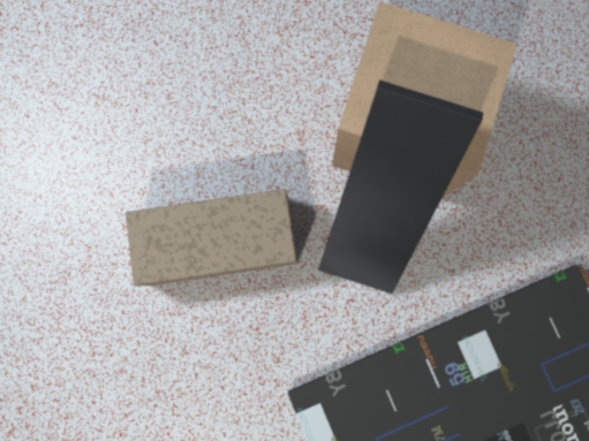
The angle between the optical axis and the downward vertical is 6°.
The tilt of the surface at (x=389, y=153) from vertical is 33°.
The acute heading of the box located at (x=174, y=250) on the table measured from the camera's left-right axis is 8°.
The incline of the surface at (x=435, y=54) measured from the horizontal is 0°.
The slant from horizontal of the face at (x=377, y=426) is 0°.
